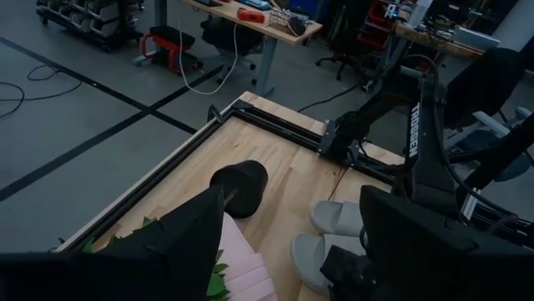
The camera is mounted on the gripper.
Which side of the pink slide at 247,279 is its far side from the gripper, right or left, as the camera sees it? left
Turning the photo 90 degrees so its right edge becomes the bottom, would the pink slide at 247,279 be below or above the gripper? above
